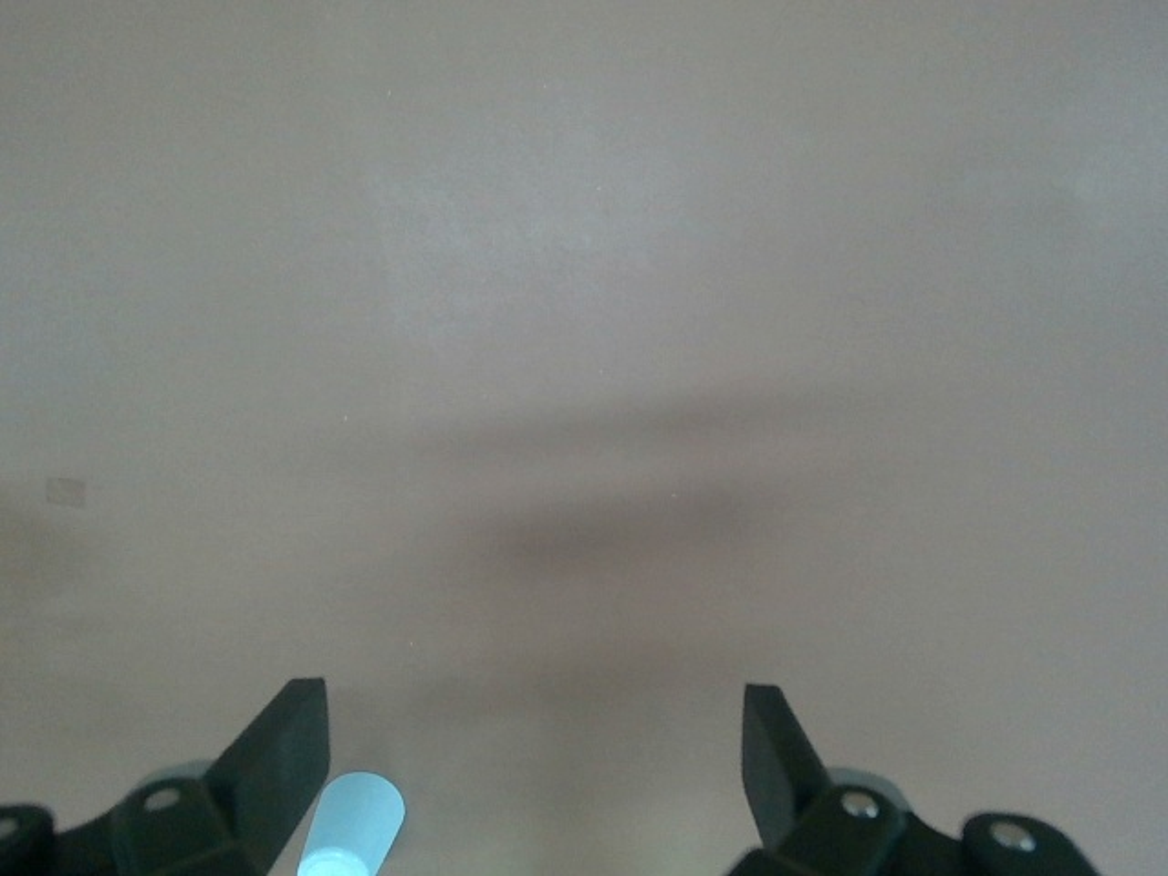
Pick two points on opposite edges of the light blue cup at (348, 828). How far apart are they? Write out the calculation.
Actual size ~ 6.7 cm
Edges: (313, 817), (391, 843)
Size in pixels = sqrt((391 - 313)**2 + (843 - 817)**2) = 82 px
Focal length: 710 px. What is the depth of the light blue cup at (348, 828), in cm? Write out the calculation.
Depth = focal length * actual size / size in pixels = 710 * 6.7 / 82 = 58.0 cm
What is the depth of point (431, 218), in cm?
53.6
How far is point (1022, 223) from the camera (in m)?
0.550
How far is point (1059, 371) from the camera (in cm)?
57.3
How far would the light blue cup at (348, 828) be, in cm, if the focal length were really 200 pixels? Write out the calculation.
Depth = focal length * actual size / size in pixels = 200 * 6.7 / 82 = 16.3 cm
